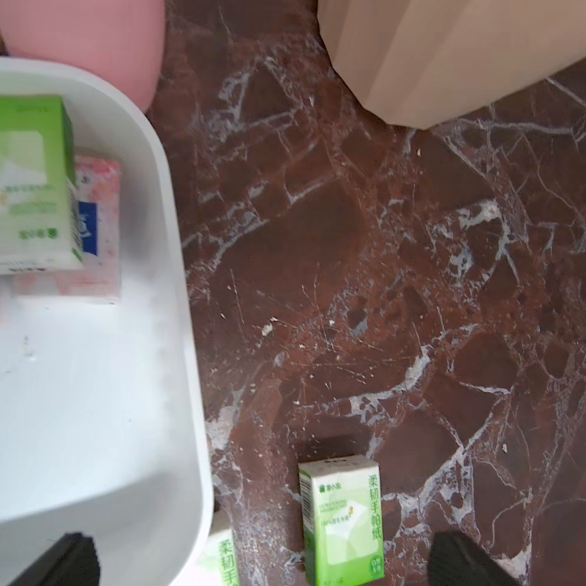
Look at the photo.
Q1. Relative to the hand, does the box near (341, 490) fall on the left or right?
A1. Right.

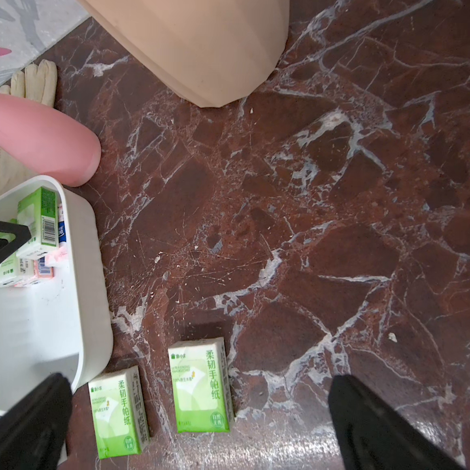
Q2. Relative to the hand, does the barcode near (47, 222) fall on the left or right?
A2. Left.

